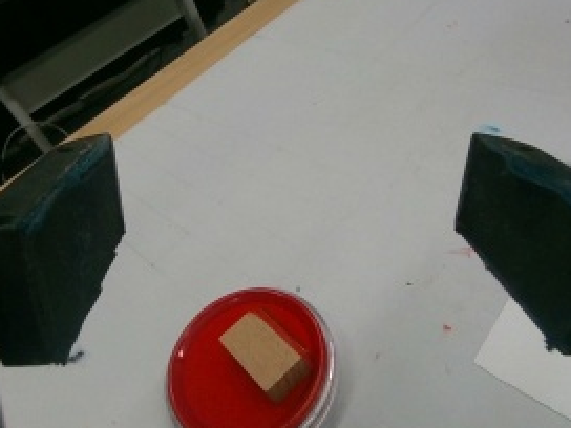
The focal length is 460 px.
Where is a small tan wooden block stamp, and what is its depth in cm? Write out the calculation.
Location: (261, 347)
Edges: (237, 324), (296, 383)
Span in the image = √((296 − 237)² + (383 − 324)²) = 83 px
Actual span ≈ 3.5 cm
Depth = focal length × actual span ÷ span in the image = 460 × 3.5 ÷ 83 = 19.4 cm
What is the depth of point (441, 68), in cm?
33.6
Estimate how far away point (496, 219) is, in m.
0.091
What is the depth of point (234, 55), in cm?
44.6
